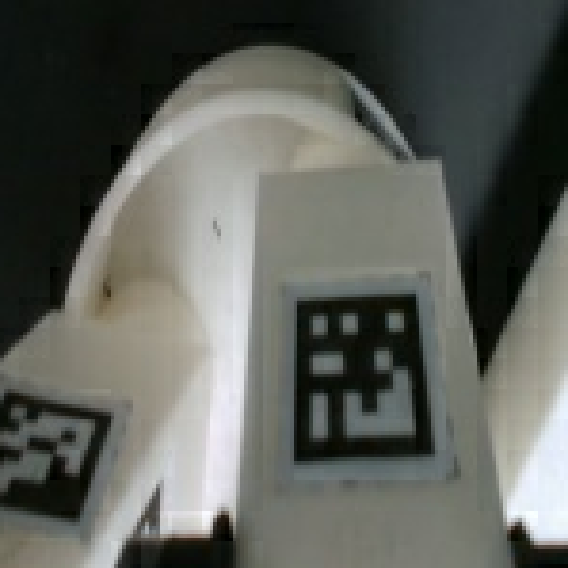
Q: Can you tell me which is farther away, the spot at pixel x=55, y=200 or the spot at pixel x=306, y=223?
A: The spot at pixel x=55, y=200.
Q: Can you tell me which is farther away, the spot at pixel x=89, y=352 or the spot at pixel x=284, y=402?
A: The spot at pixel x=89, y=352.
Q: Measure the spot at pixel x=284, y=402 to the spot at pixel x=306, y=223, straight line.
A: About 2.1 cm.
